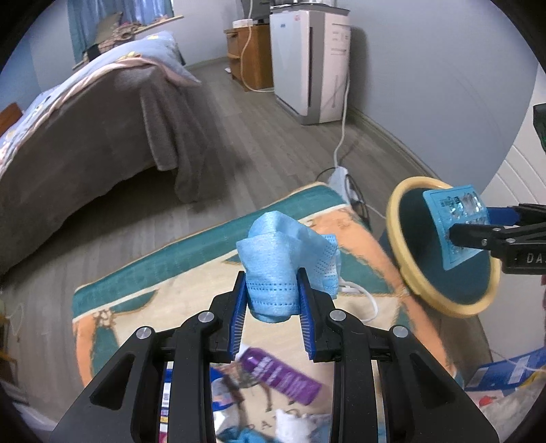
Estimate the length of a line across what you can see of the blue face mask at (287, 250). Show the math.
Physical size ≈ 4.6 cm
Edges: (280, 212), (298, 301)
Size in the image = sqrt((298 - 280)^2 + (301 - 212)^2) = 91 px
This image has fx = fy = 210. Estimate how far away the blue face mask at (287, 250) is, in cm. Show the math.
Depth = focal length * physical size / size in the image = 210 * 4.6 / 91 = 10.6 cm
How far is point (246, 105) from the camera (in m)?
1.096
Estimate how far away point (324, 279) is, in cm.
13.2
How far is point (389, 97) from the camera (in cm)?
64.9
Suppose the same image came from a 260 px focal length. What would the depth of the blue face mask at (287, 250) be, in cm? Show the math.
Depth = focal length * physical size / size in the image = 260 * 4.6 / 91 = 13.1 cm
